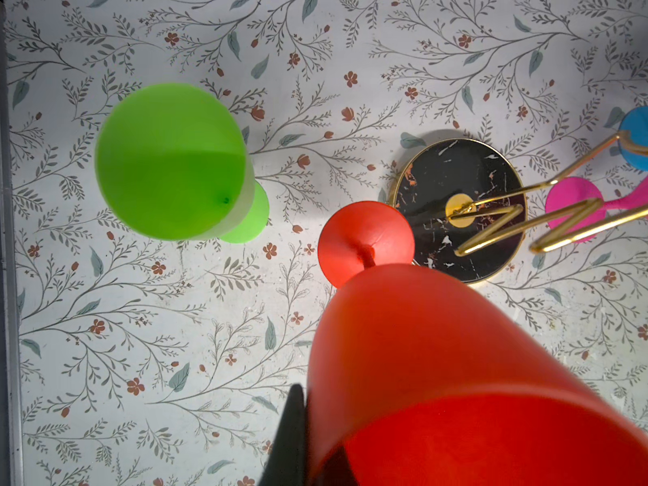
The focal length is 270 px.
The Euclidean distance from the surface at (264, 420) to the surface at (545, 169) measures 435 mm.
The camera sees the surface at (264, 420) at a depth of 307 mm.
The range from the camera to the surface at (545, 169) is 351 mm.
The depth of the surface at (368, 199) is 326 mm.
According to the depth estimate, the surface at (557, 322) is 348 mm from the camera.
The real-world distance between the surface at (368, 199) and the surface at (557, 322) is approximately 266 mm.
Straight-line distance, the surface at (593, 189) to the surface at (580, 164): 33 mm.
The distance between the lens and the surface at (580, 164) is 354 mm.
